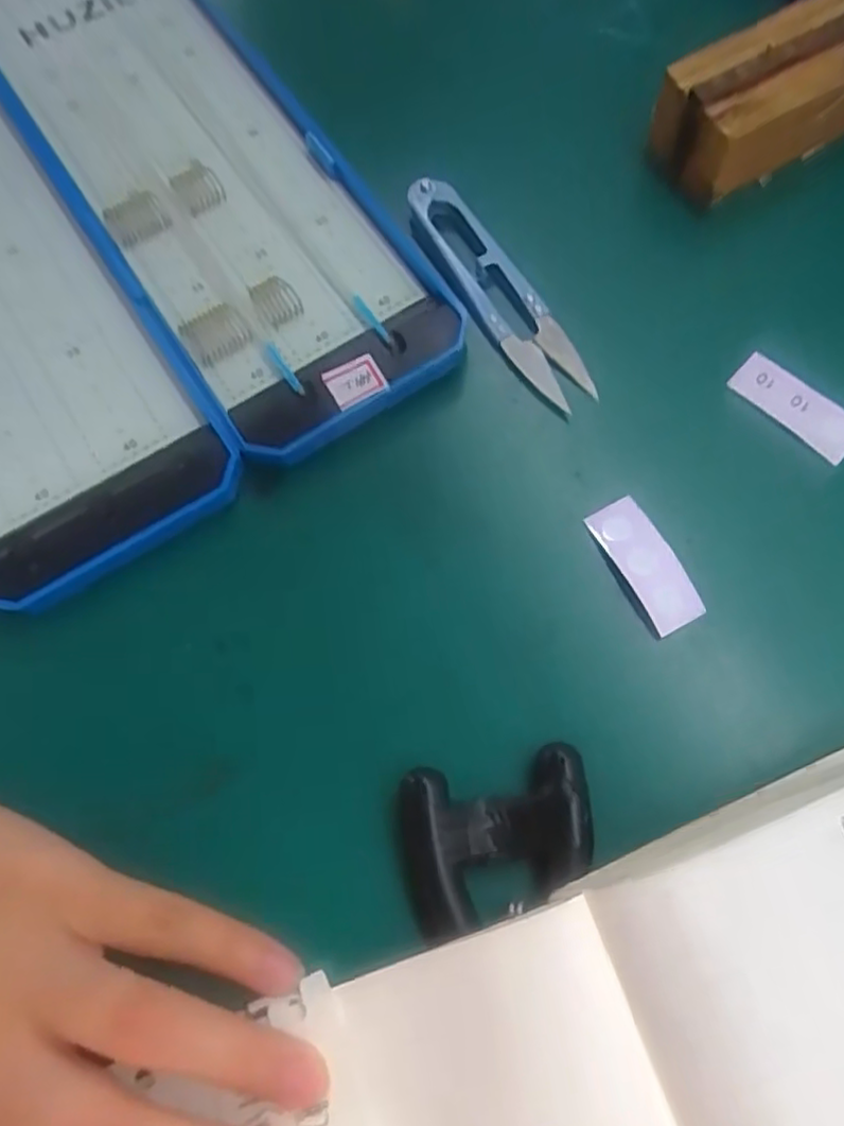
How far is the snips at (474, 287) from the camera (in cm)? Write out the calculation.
Edges: (407, 191), (570, 408)
Physical size ≈ 9.6 cm
Size in the image = √((570 − 407)² + (408 − 191)²) = 271 px
Focal length ≈ 710 px
Depth = focal length × physical size / size in the image = 710 × 9.6 / 271 = 25.2 cm
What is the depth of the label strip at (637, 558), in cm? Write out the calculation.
Edges: (607, 505), (687, 626)
Physical size ≈ 4.6 cm
Size in the image = √((687 − 607)² + (626 − 505)²) = 145 px
Depth = focal length × physical size / size in the image = 710 × 4.6 / 145 = 22.5 cm
